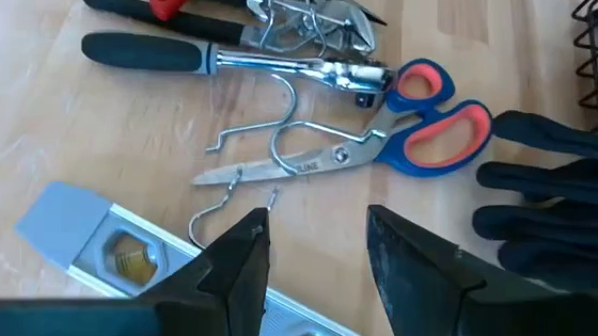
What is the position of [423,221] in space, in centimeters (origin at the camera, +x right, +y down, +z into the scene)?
(7.9, 3.4, 22.4)

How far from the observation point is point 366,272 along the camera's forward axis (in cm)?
20.7

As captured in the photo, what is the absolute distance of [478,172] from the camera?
0.225 m

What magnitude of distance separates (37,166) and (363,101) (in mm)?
203

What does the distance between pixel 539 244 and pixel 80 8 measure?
0.315 meters

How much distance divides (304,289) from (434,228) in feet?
0.301

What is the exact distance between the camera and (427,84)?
0.831 ft

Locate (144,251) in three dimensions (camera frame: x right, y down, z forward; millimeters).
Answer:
(-80, 43, 176)

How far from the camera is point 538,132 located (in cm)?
18.7

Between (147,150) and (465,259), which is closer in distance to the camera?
(465,259)

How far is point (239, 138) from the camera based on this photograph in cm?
21.9

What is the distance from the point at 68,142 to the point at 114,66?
54mm

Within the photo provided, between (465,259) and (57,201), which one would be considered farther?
(57,201)

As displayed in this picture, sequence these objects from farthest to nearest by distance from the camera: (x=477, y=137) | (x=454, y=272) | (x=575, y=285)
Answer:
(x=477, y=137)
(x=575, y=285)
(x=454, y=272)

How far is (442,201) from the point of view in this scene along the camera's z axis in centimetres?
23.1

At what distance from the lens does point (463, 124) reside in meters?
0.249

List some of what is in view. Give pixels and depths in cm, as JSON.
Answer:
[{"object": "level bar", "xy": [124, 248], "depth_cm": 17.5}]

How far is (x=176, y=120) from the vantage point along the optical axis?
215mm
